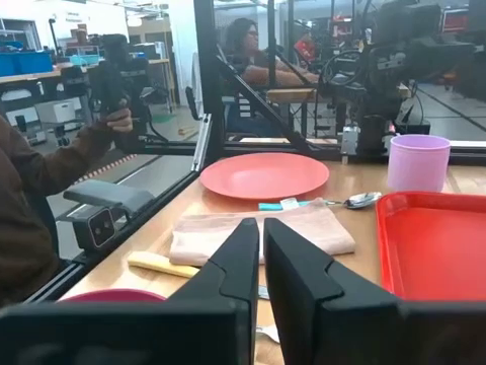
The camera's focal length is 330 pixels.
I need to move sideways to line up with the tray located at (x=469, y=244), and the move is 28.0 centimeters to the right.
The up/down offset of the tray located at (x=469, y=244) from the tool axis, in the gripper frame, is 15.8 centimeters down.
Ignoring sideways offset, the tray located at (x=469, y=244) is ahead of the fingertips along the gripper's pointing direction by 25.3 centimeters.
